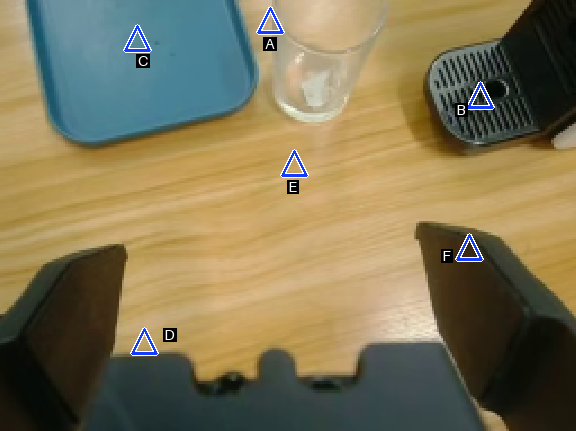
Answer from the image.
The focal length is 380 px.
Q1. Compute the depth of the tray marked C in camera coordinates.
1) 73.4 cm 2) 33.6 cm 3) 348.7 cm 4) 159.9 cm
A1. 2)

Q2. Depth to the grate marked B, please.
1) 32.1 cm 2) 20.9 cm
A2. 1)

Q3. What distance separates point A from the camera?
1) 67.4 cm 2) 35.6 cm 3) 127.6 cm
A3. 2)

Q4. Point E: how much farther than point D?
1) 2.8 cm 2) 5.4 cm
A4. 2)

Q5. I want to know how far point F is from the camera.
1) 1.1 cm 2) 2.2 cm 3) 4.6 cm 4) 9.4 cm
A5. 4)

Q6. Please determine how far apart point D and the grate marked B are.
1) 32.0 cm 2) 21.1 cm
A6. 1)

